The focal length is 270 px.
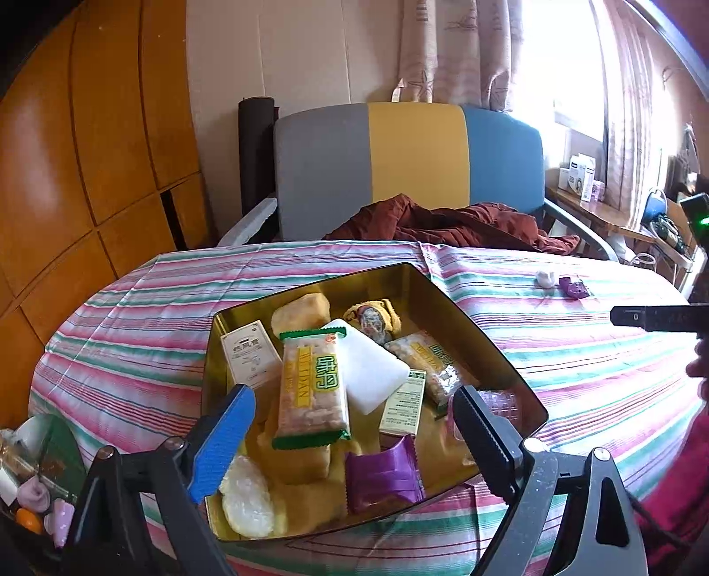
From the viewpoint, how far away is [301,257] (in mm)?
517

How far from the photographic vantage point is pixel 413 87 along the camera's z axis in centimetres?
86.6

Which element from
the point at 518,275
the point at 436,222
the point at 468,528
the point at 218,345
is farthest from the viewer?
the point at 436,222

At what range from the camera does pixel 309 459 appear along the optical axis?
0.576ft

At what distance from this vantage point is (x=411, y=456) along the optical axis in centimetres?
17.7

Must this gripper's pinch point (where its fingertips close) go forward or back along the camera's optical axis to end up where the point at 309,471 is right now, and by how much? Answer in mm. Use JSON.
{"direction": "forward", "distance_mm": 52}

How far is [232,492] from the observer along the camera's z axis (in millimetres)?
157

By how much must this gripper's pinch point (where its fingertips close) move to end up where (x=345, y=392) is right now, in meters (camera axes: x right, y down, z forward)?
(-0.005, 0.026, 0.065)

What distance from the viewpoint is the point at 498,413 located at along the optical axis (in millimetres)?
193

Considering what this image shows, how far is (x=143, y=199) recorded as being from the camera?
0.762 m

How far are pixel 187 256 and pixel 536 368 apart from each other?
0.744 meters

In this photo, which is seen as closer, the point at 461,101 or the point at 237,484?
the point at 237,484

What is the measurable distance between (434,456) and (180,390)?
0.988 ft

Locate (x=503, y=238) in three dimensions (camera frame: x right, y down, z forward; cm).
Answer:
(36.0, -17.1, 56.6)

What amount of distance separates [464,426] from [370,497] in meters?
0.115

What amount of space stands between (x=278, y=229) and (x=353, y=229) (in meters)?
0.536

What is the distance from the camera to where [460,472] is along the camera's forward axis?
0.192 metres

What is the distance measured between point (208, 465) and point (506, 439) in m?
0.095

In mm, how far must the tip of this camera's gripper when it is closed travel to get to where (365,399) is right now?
85

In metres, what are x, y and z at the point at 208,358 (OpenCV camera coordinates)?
(-0.152, 0.051, 0.256)

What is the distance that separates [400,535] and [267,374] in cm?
18.0

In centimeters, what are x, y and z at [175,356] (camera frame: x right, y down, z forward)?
(-25.7, 6.7, 33.1)

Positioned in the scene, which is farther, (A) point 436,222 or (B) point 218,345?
(A) point 436,222

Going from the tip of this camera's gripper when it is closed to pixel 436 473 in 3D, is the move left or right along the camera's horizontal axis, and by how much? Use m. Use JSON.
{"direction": "right", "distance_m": 0.072}

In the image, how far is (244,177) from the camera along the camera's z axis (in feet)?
3.308

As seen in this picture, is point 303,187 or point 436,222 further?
point 303,187

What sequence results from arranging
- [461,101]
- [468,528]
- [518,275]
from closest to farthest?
[468,528] → [518,275] → [461,101]
